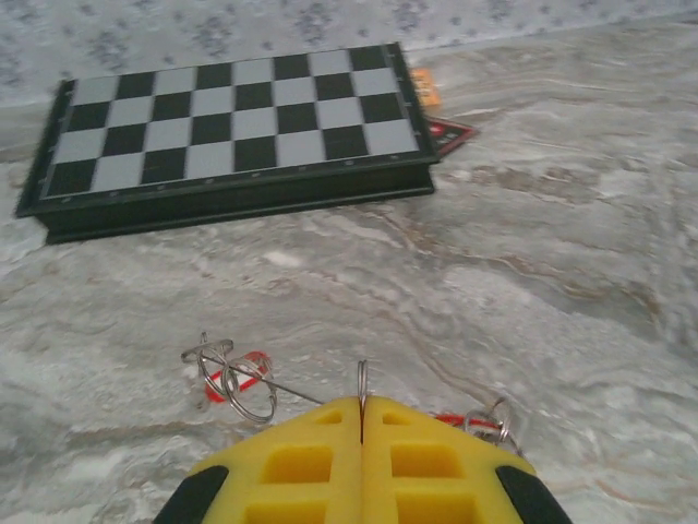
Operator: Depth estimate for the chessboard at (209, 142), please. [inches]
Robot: 15 in
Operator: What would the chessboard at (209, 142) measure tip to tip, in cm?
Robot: 35 cm
